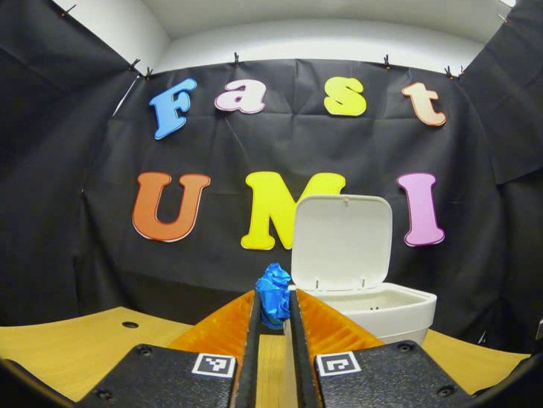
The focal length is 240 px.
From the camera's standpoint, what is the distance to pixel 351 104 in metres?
0.93

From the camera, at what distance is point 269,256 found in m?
0.78

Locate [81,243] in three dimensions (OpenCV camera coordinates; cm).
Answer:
(-77.1, 19.6, 72.7)

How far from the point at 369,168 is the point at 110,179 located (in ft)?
3.47

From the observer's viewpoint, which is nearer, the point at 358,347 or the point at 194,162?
the point at 358,347

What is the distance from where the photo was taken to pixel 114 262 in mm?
761

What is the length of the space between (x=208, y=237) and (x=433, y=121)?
1062mm

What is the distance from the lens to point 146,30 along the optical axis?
4.050ft

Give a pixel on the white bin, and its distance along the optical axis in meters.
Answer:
(392,313), 0.223 meters

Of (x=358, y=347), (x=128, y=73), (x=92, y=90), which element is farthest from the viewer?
(x=128, y=73)

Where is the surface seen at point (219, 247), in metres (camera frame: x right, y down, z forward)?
(-0.180, 0.171, 0.797)

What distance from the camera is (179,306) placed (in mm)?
734

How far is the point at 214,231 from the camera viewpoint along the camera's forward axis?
81.8 centimetres

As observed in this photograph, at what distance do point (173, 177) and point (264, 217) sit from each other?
0.41 meters

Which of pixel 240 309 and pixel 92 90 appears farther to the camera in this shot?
pixel 92 90

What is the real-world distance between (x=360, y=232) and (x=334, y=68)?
40.59 inches

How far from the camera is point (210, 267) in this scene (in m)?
0.77

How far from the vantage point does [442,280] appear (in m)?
0.66

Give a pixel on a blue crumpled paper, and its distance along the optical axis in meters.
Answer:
(272,289), 0.149 meters
